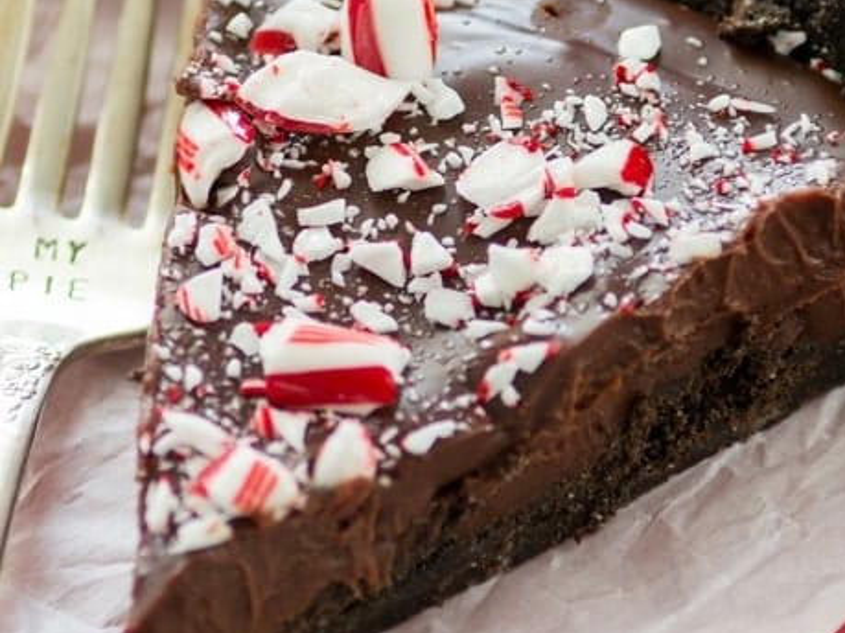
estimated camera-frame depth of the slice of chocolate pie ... 33 centimetres
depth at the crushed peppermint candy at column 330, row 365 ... 31 centimetres
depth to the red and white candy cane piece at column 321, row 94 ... 34 centimetres
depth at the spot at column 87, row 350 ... 34 centimetres
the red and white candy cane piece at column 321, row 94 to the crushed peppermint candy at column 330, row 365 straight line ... 4 centimetres
